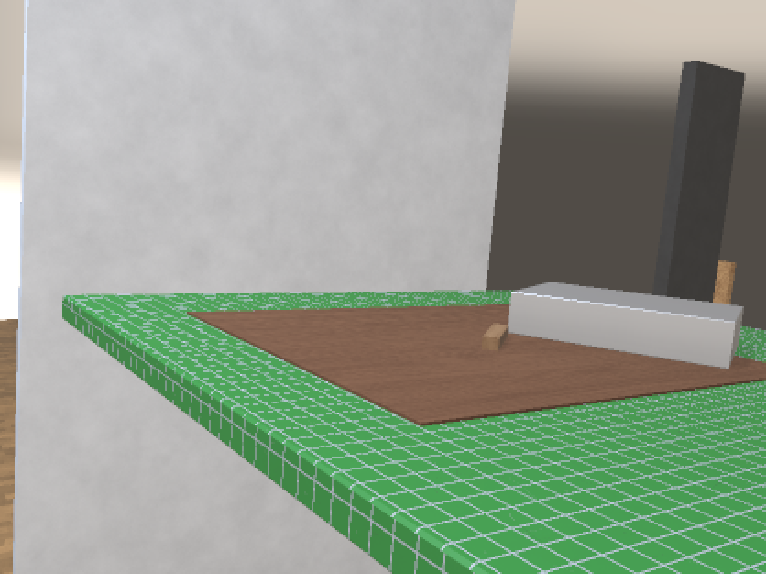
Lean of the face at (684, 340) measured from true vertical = 0°
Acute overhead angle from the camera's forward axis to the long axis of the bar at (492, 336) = 14°
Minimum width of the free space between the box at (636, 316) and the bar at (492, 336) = 2.3 centimetres
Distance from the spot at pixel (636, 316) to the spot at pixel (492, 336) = 14.9 centimetres
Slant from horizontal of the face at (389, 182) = 90°
